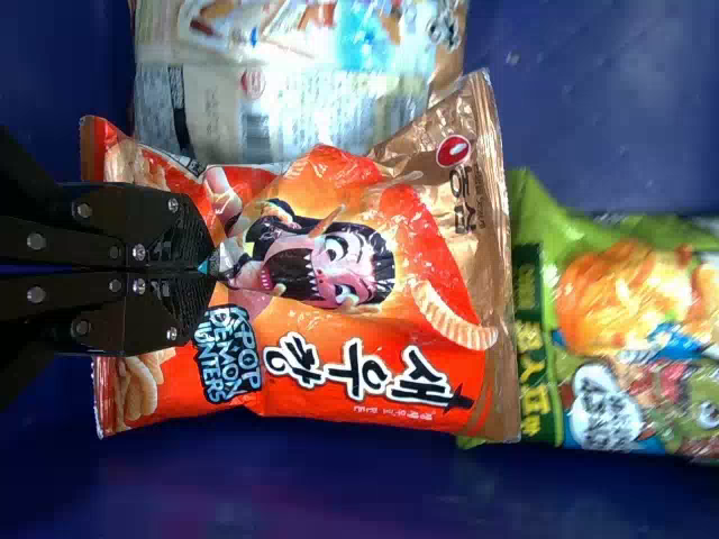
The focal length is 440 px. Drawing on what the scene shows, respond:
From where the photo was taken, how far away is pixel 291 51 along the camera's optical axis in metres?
0.187

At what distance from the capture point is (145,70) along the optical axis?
0.199 metres

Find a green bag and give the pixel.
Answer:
(601,337)

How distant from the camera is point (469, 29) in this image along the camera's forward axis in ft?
0.747

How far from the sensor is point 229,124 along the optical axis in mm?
198

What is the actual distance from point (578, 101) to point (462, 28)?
0.252 ft

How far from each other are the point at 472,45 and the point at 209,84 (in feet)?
0.438

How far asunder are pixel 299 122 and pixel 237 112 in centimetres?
2.8

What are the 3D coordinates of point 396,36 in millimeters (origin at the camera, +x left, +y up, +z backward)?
(-13, 98, -187)

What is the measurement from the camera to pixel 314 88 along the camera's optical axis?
0.630 feet

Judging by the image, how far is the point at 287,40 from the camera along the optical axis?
0.607 ft

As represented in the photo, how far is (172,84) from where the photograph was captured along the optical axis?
7.79 inches

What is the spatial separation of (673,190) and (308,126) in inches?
7.41

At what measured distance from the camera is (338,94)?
19.3 cm

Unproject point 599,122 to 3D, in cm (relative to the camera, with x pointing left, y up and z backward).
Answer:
(-12.2, 7.5, -22.8)

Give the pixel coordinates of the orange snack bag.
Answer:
(371, 326)
